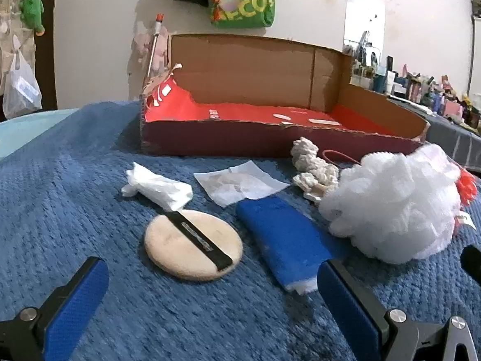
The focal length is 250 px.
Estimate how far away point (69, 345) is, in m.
0.064
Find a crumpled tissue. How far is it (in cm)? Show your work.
Location: (158, 189)
Endpoints: (126, 178), (190, 200)
Size in pixels = sqrt((190 - 126)**2 + (200 - 178)**2) = 68 px
Real size ~ 4.7 cm
Depth = focal length * real size / size in pixels = 250 * 4.7 / 68 = 17.3 cm
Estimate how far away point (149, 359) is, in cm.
8.2
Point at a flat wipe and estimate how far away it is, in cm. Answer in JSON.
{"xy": [241, 182], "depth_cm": 19.1}
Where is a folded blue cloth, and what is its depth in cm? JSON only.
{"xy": [279, 238], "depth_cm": 13.9}
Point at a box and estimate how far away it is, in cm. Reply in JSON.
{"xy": [254, 138], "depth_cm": 24.1}
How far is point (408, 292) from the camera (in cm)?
10.7
